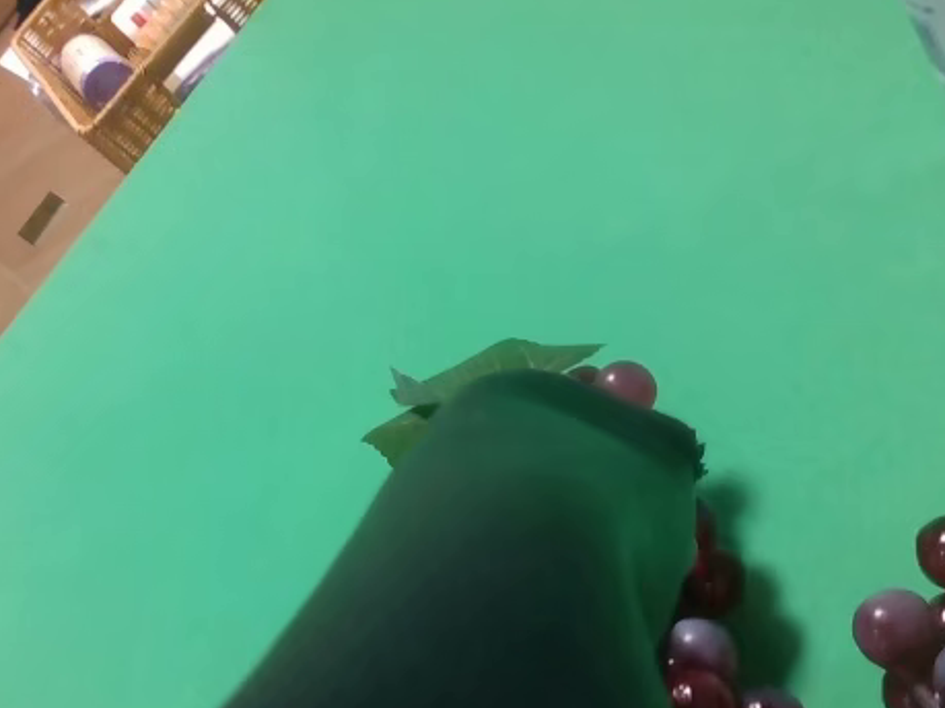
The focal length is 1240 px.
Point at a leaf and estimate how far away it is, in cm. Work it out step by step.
Position in the image: (513, 352)
Edge pixels: (391, 392), (571, 346)
Size in the image = √((571 − 391)² + (392 − 346)²) = 186 px
True size ≈ 6.0 cm
Distance from the camera = focal length × true size ÷ size in the image = 1240 × 6.0 ÷ 186 = 40.0 cm
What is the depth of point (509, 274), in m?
0.488
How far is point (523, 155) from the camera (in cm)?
52.3
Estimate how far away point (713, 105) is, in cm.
46.9
